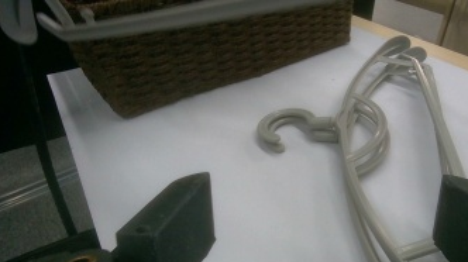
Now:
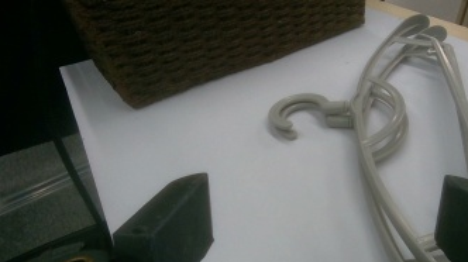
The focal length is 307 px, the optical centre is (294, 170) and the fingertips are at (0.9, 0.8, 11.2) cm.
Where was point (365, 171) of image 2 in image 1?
[349, 184]
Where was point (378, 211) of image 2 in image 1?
[360, 223]
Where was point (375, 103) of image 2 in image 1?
[359, 119]
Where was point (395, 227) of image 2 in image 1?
[376, 238]
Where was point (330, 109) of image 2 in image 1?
[316, 124]
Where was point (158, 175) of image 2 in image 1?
[147, 181]
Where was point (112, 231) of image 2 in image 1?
[105, 235]
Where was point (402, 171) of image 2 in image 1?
[383, 185]
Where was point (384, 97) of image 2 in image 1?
[367, 114]
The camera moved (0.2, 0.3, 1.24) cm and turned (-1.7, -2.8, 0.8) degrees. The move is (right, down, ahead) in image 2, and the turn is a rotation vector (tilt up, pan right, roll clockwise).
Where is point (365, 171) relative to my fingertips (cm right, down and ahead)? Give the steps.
Same point in image 1: (349, 184)
Lens distortion: small
Without the rotation = (349, 184) rotated by (1.7, 2.8, -0.8) degrees = (365, 174)
Shift in y = 174 − 171 = 3 px, too small to triangulate
Depth ≈ 25.0 cm
Right of the camera = (x − centre x) × depth ÷ focal length = (365 − 294) × 25.0 ÷ 307 = 5.8 cm
Down from the camera = (y − centre y) × depth ÷ focal length = (171 − 170) × 25.0 ÷ 307 = 0.1 cm
From the fingertips = (right, down, depth) − fingertips = (5.8, 0.1, 25.0) − (0.9, 0.8, 11.2) = (4.9, -0.7, 13.8) cm
Between the fingers? no
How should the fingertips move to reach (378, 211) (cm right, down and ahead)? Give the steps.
Same point in image 1: (360, 223)
Lens distortion: small
Without the rotation = (360, 223) rotated by (1.7, 2.8, -0.8) degrees = (376, 213)
Shift in x = 376 − 378 = -2 px, too small to triangulate
Depth ≈ 22.9 cm
Right of the camera = (x − centre x) × depth ÷ focal length = (378 − 294) × 22.9 ÷ 307 = 6.3 cm
Down from the camera = (y − centre y) × depth ÷ focal length = (211 − 170) × 22.9 ÷ 307 = 3.1 cm
From the fingertips = (right, down, depth) − fingertips = (6.3, 3.1, 22.9) − (0.9, 0.8, 11.2) = (5.4, 2.3, 11.7) cm
Between the fingers? no
